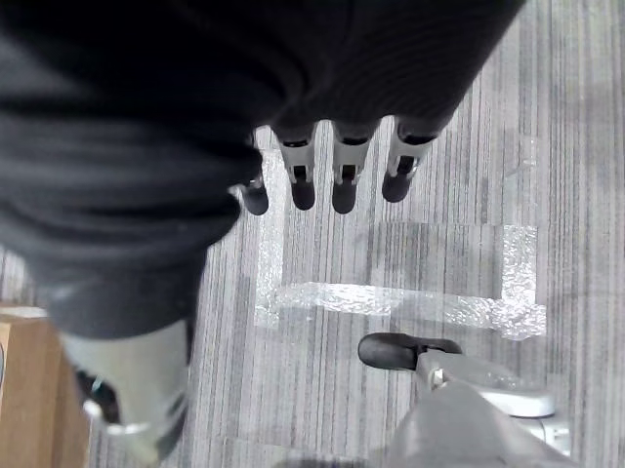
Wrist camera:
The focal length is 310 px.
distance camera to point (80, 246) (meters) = 0.06
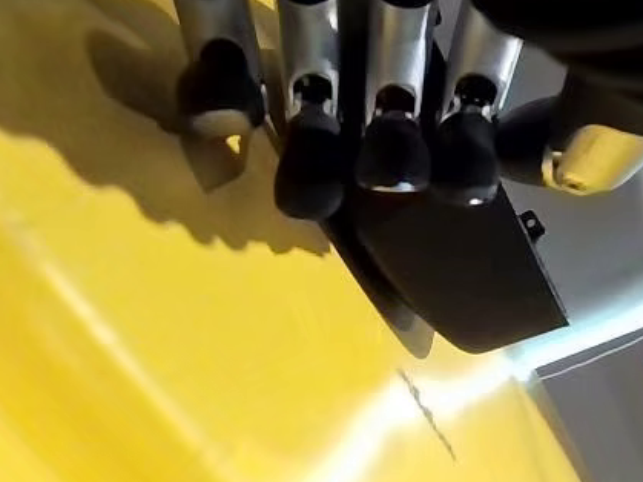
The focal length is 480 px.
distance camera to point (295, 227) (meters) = 0.15
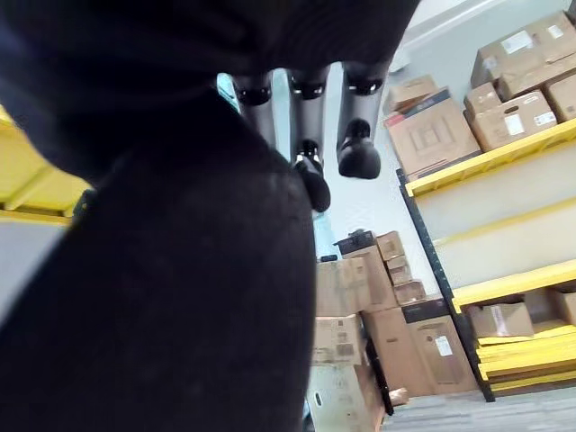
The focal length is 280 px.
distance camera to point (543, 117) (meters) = 1.24
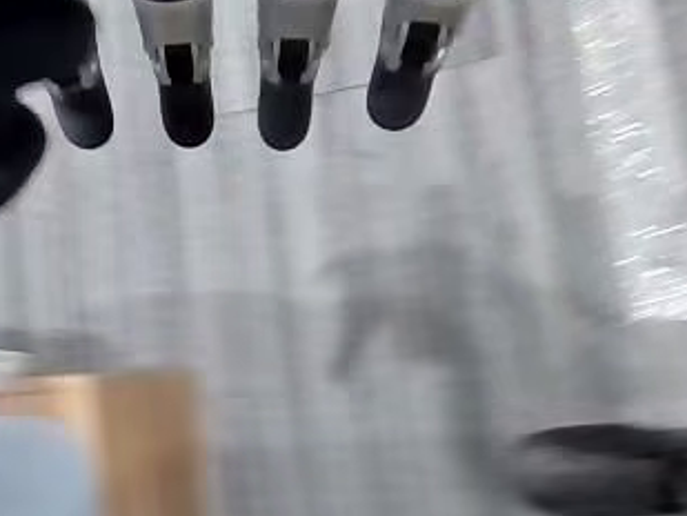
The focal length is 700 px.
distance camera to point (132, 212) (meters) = 0.68
